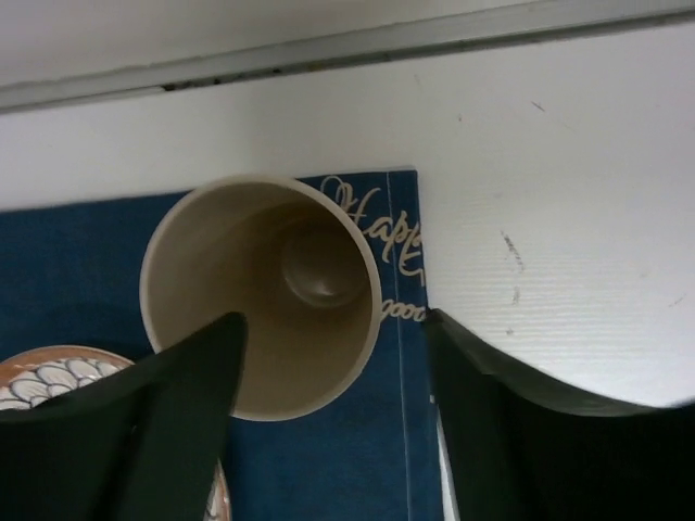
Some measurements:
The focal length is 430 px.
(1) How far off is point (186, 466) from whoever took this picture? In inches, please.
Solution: 3.7 inches
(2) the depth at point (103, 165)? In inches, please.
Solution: 11.5 inches
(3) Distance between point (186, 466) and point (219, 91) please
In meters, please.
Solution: 0.246 meters
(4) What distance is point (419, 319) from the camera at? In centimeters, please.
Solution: 26.9 centimeters
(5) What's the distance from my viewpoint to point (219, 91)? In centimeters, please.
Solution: 27.8 centimeters
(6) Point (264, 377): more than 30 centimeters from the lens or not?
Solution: Nope
